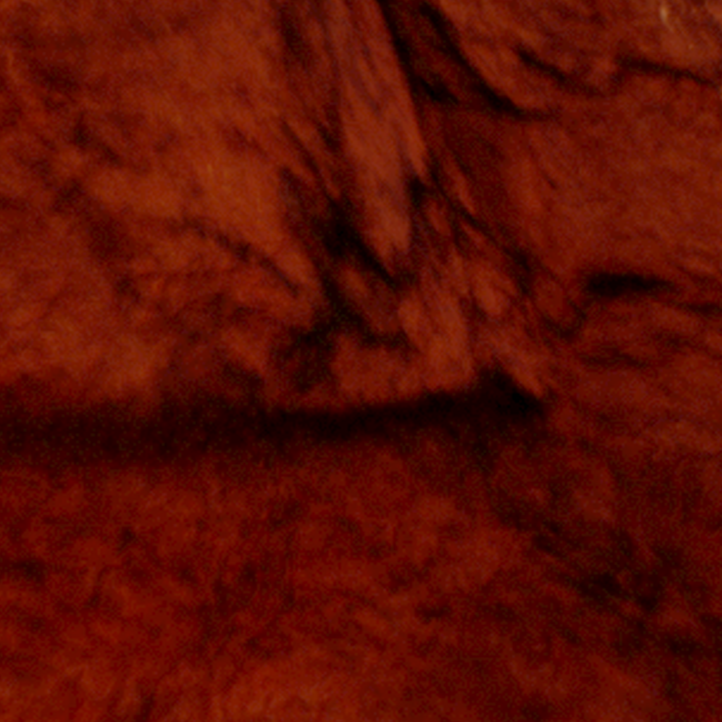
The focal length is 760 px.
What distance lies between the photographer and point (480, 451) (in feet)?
8.21

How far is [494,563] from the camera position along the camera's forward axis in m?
2.58

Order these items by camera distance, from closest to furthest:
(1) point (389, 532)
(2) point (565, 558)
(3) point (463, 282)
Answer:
(1) point (389, 532)
(3) point (463, 282)
(2) point (565, 558)

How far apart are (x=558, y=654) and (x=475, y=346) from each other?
3.47ft

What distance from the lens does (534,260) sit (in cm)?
302

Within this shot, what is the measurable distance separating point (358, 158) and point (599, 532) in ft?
5.36

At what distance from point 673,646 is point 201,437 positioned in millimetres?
2131

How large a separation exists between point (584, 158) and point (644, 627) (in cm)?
181

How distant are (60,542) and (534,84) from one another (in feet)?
8.43

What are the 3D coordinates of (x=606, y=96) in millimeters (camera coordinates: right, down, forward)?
(984, -1094, 3384)

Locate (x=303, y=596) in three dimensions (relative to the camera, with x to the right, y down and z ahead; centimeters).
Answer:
(-17, 64, 204)

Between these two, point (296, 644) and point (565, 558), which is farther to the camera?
point (565, 558)

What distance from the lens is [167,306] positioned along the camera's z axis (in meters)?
1.60

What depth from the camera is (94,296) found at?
4.86ft

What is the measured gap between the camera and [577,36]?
3.35m

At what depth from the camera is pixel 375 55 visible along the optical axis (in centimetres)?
250

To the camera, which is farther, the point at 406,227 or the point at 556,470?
the point at 556,470

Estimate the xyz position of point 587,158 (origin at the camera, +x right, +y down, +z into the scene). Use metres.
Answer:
(0.88, -0.82, 3.29)

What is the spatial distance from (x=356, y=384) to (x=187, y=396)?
547 millimetres

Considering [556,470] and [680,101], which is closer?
[556,470]

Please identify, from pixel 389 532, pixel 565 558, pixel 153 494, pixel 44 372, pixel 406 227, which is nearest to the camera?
pixel 44 372

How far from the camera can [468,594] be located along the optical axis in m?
2.47

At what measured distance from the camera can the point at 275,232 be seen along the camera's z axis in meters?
1.85
